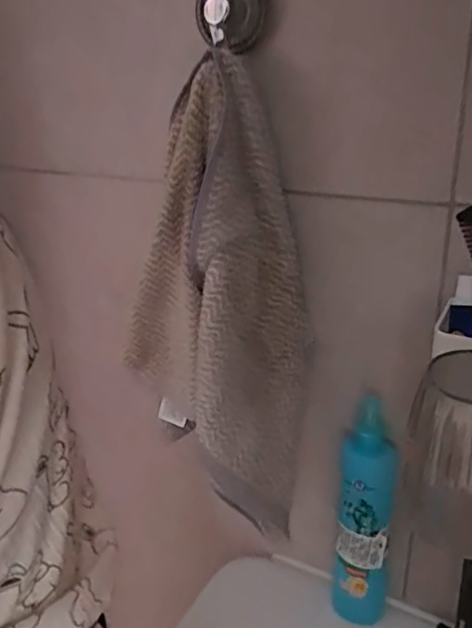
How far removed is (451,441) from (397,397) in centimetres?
7.3

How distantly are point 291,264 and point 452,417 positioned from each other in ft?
0.497

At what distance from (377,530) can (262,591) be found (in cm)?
13.8

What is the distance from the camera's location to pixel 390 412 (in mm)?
440

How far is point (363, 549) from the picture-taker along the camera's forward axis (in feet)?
1.539

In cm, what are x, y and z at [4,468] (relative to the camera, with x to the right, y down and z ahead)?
(-8.0, 5.3, 19.7)

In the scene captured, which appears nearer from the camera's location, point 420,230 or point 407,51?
point 407,51

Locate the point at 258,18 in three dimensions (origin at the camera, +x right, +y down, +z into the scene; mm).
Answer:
(14, -192, 367)

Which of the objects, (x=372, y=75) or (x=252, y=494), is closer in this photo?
(x=372, y=75)

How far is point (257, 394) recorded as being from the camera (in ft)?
1.411

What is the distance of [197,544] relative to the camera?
0.594 metres

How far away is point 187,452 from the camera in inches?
21.24

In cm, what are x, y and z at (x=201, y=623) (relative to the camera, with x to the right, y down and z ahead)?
(-3.0, 26.4, 49.4)

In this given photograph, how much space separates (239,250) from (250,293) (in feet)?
0.109

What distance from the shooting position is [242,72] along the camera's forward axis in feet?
1.246

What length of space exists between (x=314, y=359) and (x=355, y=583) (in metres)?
0.193

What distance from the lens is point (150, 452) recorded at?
1.833 ft

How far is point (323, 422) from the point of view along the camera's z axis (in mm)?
459

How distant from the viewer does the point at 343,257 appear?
17.05 inches

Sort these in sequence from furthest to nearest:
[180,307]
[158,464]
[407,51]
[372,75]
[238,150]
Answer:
1. [158,464]
2. [180,307]
3. [238,150]
4. [372,75]
5. [407,51]

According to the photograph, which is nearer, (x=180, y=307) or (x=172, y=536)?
(x=180, y=307)

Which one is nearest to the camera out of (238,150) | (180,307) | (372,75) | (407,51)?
(407,51)

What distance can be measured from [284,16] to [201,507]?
0.443 m
